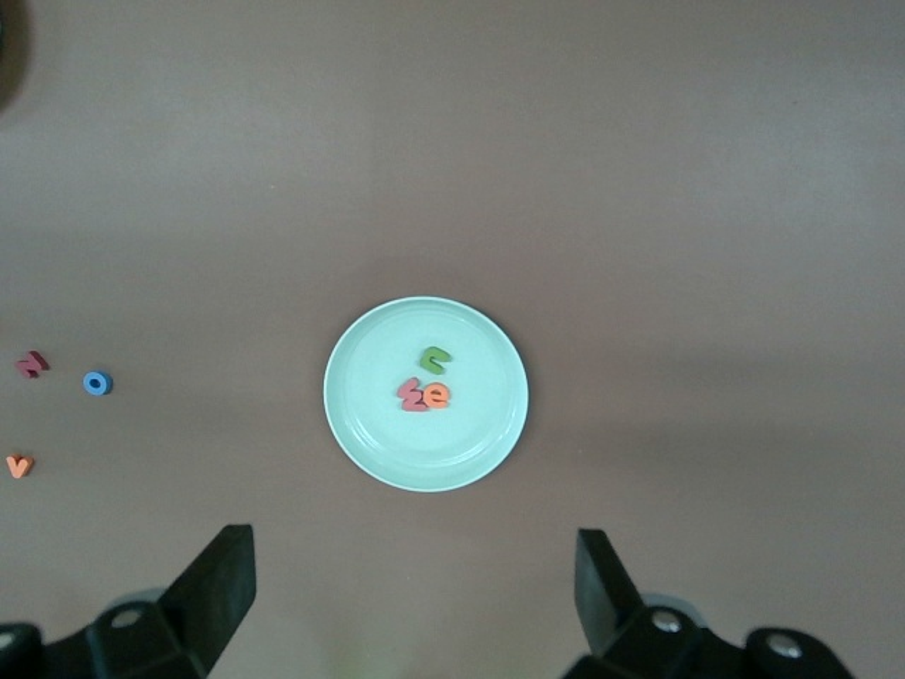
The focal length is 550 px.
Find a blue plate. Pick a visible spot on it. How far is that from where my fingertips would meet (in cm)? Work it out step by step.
Where the fingertips would meet: at (419, 541), depth ≈ 16.4 cm
Blue plate: at (439, 449), depth ≈ 56.3 cm
Ahead = object depth − fingertip depth = 56.3 − 16.4 = 39.9 cm
Right of the fingertips ≈ -0.7 cm
Down from the fingertips ≈ 5.0 cm
Straight-line distance = √(ahead² + right² + down²) = √(39.9² + (-0.7)² + 5.0²) = 40.2 cm
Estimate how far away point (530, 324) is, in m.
0.535
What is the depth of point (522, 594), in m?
0.600
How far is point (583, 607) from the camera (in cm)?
14.0
